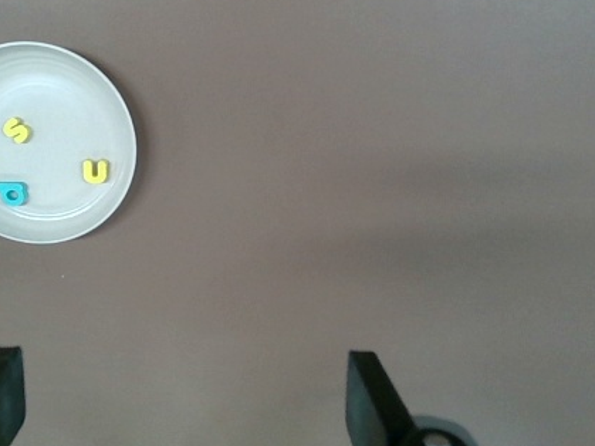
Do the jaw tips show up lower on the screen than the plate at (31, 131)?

yes

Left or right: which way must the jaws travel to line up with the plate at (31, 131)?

left

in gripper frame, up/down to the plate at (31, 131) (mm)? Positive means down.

-46

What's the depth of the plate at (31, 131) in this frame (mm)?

543

